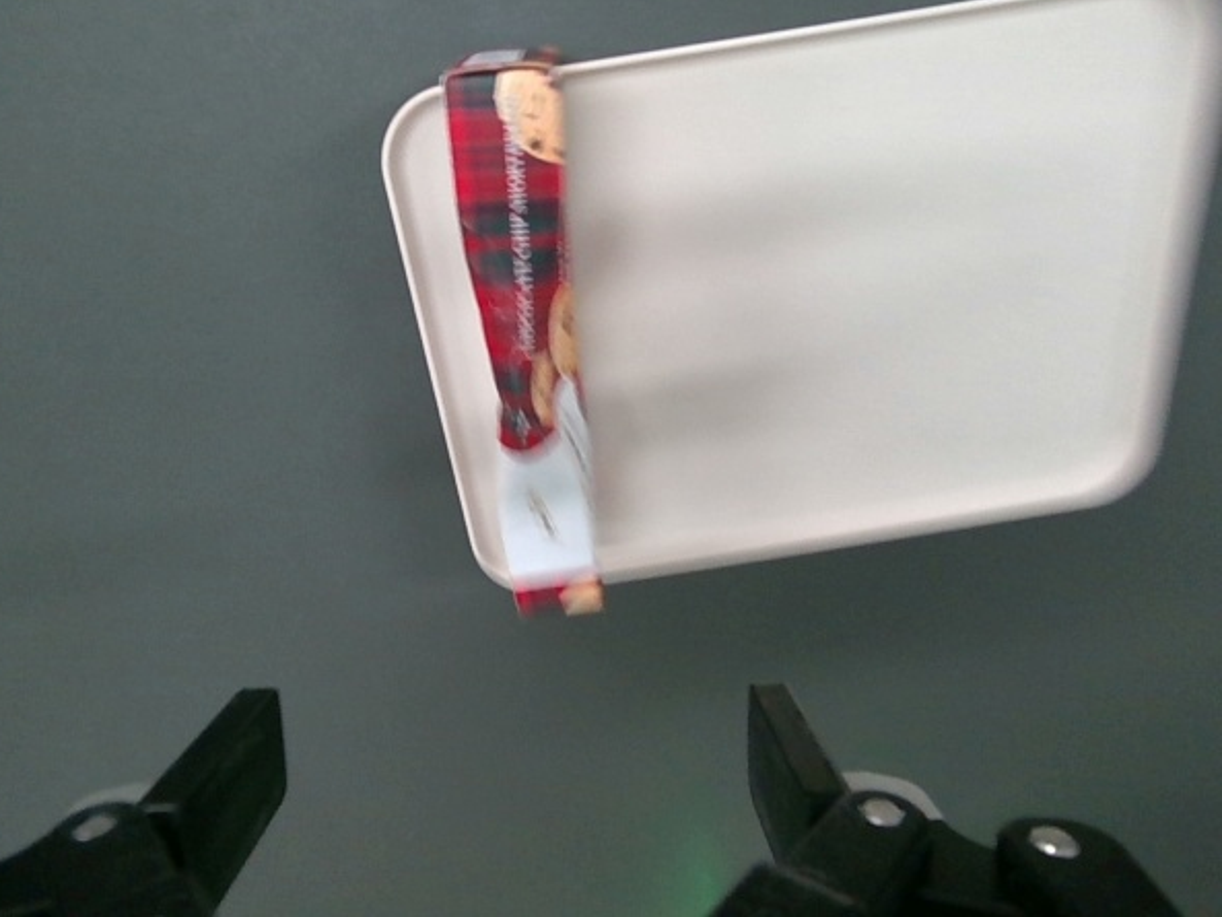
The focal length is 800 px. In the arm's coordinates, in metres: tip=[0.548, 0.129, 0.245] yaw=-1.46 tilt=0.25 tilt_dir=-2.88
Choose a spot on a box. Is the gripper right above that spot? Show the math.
Box: pixel (532, 322)
Spot straight below the gripper: (518, 391)
Error right in the picture ≈ 0.006 m
Error up in the picture ≈ 0.029 m
Picture right, in the arm's axes = (cos(yaw), sin(yaw)) = (cos(-1.46), sin(-1.46)) = (0.111, -0.994)
Picture up, in the arm's axes = (-sin(yaw), cos(yaw)) = (0.994, 0.111)
Move = error right × picture right + error up × picture up = 0.006 × (0.111, -0.994) + 0.029 × (0.994, 0.111) = (0.029, -0.003) m
Target = tip + move = (0.548, 0.129) + (0.029, -0.003) = (0.577, 0.126) m
Length of the move = √(0.029² + (-0.003)²) = 0.029 m
Lined up (within 0.02 m)? 0.029 ≥ 0.02, so no
